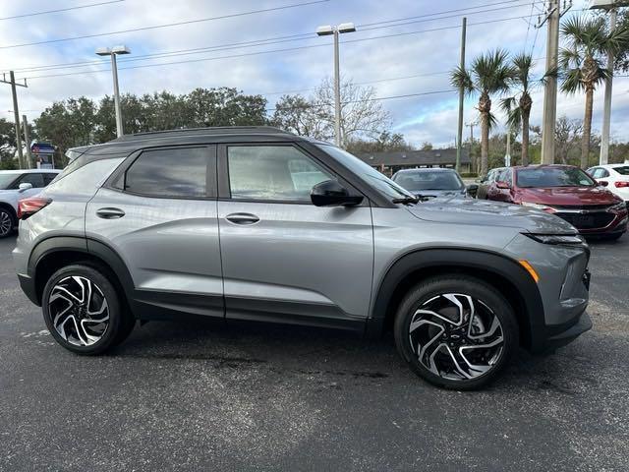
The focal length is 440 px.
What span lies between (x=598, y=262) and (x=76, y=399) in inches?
280

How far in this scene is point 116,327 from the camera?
3496 mm

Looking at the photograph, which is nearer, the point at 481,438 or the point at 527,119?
the point at 481,438

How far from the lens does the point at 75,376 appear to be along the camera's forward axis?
10.8 ft

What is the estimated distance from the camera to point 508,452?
2328 mm

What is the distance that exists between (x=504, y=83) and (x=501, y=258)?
19.8 meters

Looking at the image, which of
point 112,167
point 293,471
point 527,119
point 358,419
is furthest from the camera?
point 527,119

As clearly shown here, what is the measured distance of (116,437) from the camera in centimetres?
253

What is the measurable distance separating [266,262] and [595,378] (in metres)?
2.46

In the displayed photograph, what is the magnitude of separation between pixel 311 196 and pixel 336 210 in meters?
0.21

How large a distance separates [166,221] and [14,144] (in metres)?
77.5

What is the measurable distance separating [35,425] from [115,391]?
0.50 metres

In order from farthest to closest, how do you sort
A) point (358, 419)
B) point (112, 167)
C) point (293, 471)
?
point (112, 167) > point (358, 419) > point (293, 471)

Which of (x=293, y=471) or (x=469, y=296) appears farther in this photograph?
(x=469, y=296)

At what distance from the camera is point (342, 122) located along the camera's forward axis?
32.4 m

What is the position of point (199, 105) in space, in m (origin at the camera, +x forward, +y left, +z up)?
(45.22, 11.88, 13.40)

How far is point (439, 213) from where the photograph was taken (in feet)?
9.52

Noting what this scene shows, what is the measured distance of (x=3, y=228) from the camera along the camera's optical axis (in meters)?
10.6

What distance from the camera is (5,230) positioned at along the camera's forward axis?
419 inches

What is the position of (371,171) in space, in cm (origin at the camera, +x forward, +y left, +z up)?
(366, -48, 54)

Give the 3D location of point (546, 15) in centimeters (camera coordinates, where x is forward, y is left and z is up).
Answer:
(1545, -817, 776)

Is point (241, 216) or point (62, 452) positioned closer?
point (62, 452)

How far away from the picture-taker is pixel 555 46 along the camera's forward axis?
15414 mm
